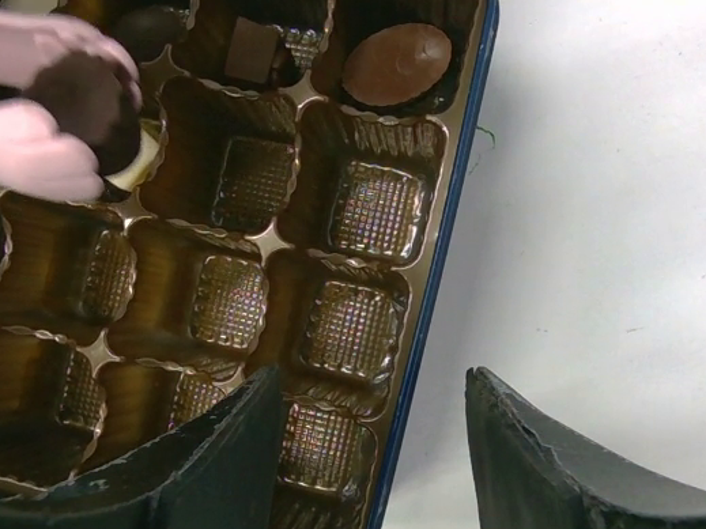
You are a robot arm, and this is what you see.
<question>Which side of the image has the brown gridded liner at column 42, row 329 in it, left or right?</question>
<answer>Left.</answer>
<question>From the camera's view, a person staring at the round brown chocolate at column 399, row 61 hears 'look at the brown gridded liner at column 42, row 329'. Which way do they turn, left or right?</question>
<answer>Left.</answer>
